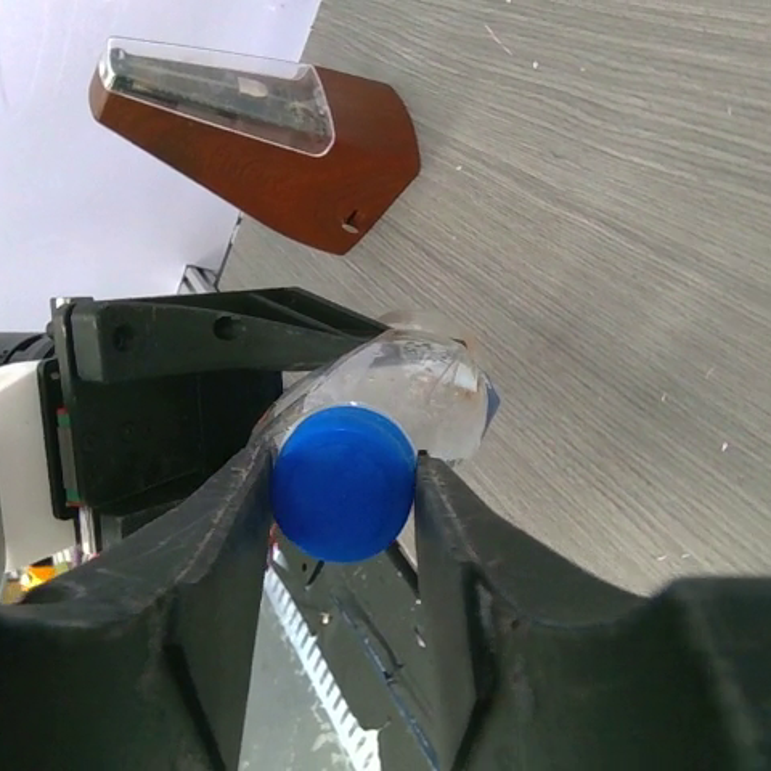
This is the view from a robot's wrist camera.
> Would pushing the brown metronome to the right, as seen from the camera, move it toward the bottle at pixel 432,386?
yes
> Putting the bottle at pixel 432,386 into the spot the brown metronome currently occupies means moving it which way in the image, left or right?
left
